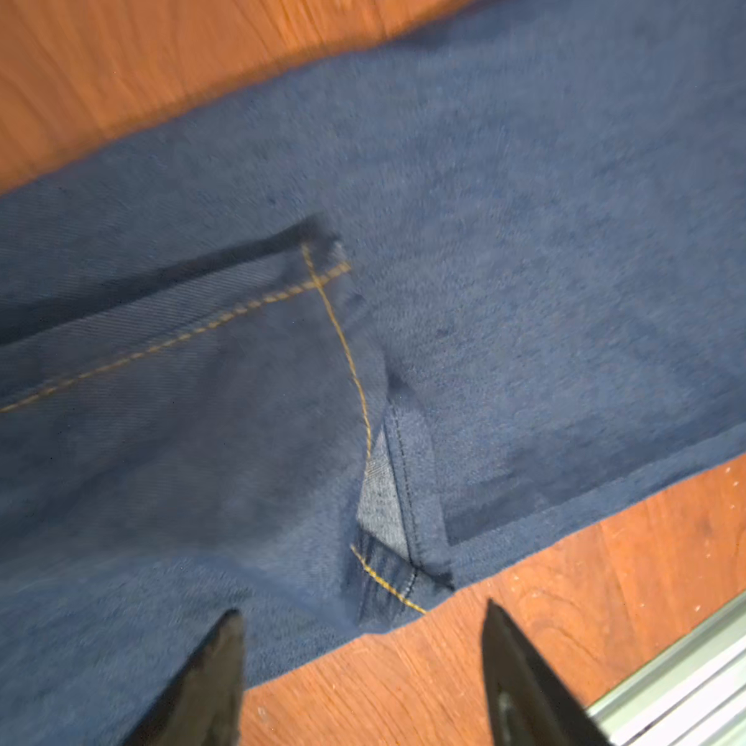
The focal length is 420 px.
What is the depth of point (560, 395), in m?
0.196
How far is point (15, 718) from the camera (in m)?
0.164
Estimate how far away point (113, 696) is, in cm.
17.3
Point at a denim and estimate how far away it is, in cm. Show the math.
Position in the image: (581, 278)
Edges: (258, 86), (462, 586)
Size in pixels = √((462 - 258)² + (586 - 86)²) = 540 px
Physical size ≈ 21.6 cm
Distance = focal length × physical size / size in pixels = 420 × 21.6 / 540 = 16.8 cm
